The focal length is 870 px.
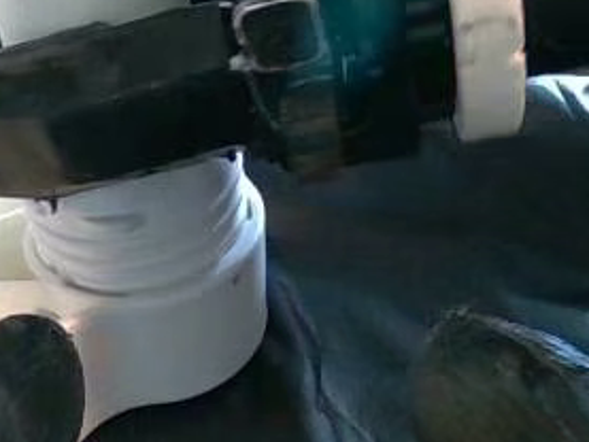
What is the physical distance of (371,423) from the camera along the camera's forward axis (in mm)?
168

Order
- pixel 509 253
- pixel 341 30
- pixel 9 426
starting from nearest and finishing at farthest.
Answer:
pixel 9 426, pixel 341 30, pixel 509 253

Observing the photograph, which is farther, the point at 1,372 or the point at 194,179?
the point at 194,179

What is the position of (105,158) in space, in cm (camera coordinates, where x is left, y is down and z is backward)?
(2.8, -0.9, -12.5)

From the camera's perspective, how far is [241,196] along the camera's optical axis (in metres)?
0.165

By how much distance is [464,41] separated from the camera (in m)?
0.122

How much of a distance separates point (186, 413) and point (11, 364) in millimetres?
94

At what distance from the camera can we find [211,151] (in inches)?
5.04

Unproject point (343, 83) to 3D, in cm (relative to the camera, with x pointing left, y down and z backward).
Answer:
(-0.7, -1.9, -12.3)

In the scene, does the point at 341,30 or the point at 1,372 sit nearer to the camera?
the point at 1,372

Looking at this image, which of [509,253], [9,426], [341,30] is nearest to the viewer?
[9,426]

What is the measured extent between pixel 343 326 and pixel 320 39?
0.287ft

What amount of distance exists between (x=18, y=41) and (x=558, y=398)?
0.334 ft

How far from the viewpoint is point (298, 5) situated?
11.2 centimetres

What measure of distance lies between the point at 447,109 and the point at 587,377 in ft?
0.209

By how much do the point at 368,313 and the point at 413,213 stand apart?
3.4 cm

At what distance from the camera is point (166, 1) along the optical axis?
137mm

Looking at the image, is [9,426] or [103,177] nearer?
[9,426]

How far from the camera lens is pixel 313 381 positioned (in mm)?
176

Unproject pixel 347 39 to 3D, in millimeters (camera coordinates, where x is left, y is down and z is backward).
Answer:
(-7, -25, -122)

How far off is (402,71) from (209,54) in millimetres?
28

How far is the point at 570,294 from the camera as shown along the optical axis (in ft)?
0.638

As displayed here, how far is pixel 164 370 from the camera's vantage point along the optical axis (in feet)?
0.540
